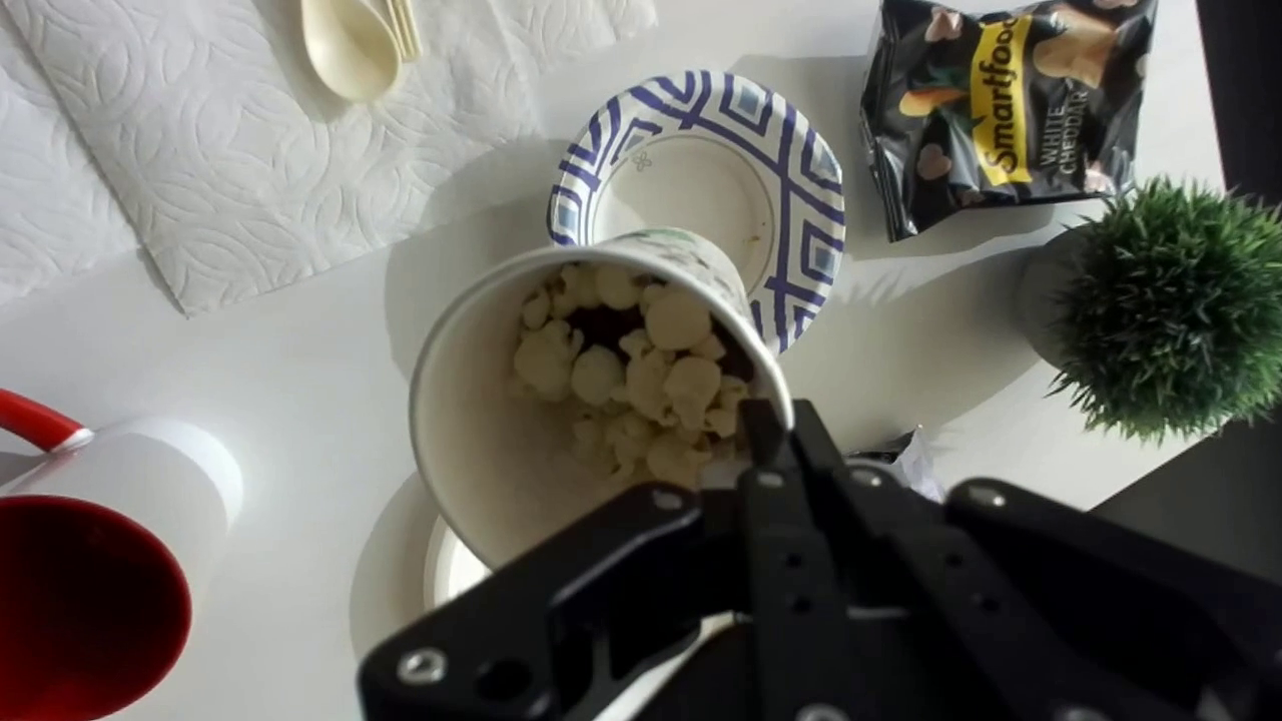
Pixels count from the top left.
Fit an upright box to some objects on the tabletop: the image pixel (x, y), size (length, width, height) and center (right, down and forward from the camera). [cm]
- blue patterned paper plate: [723, 158]; [14.2, 10.3, 3.7]; [3.4, -8.2, 36.2] cm

